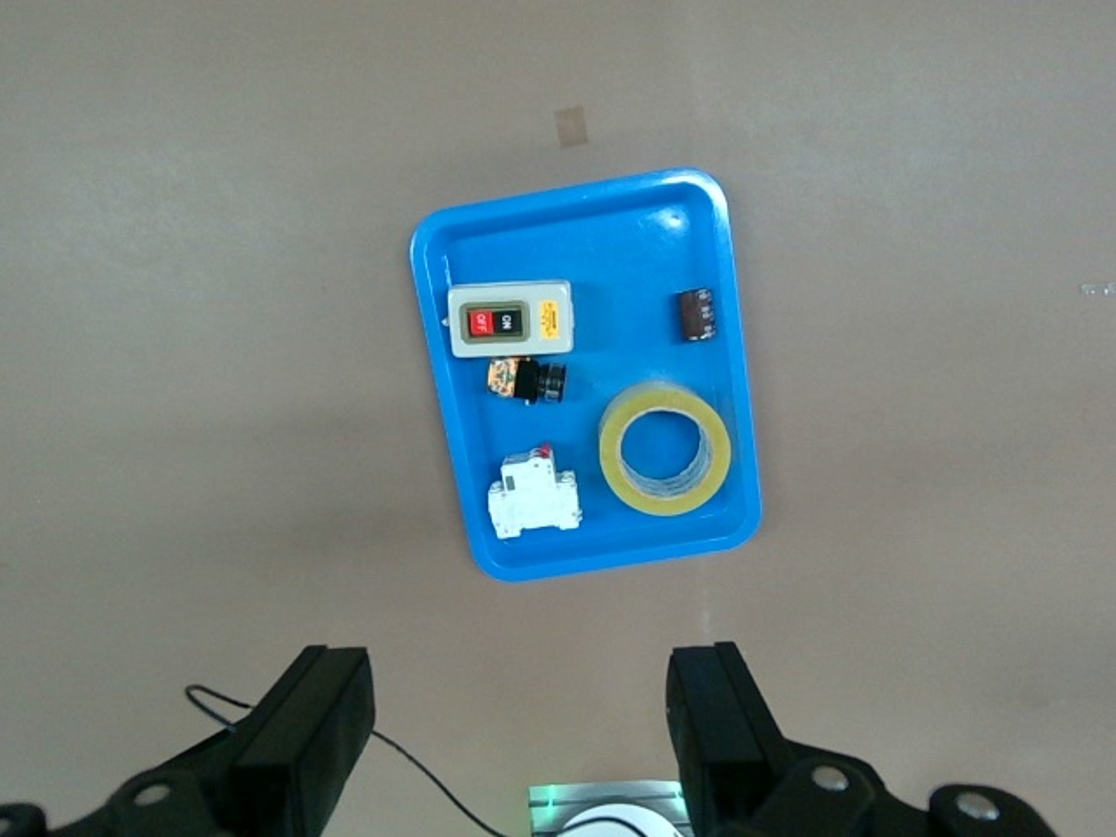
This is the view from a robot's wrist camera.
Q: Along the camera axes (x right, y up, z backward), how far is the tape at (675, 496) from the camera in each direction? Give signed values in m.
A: (0.099, -0.062, -0.598)
